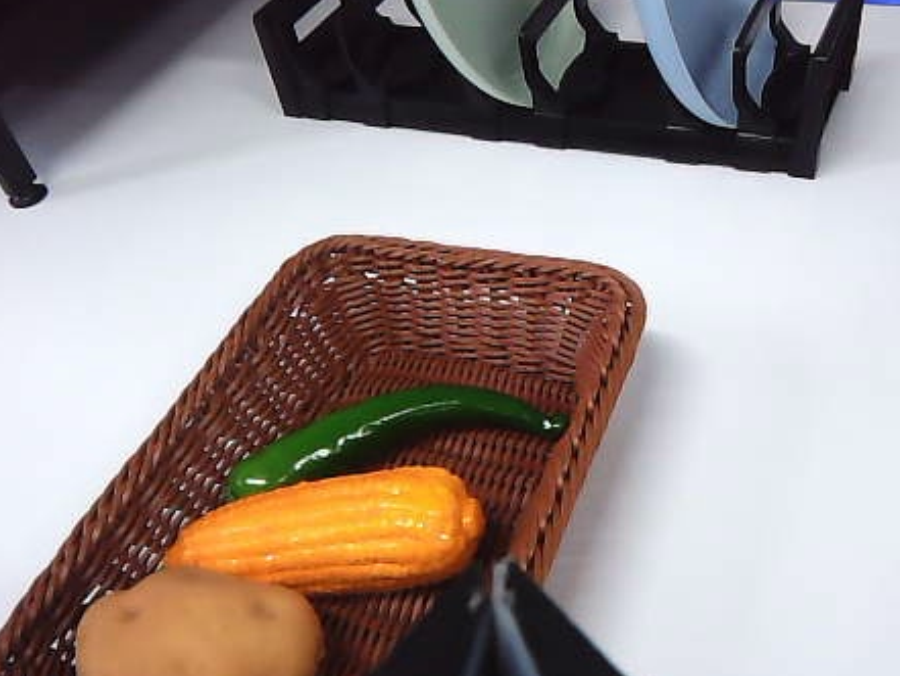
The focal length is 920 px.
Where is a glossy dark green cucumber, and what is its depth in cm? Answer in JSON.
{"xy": [386, 431], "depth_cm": 42.7}
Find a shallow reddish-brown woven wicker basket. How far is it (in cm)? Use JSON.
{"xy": [586, 415], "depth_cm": 38.4}
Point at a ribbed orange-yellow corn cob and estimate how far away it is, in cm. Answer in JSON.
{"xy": [333, 532], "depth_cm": 36.7}
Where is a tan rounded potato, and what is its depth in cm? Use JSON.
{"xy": [198, 652], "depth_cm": 32.4}
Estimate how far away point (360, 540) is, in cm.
36.5
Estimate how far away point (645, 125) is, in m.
0.606
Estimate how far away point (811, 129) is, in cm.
55.6
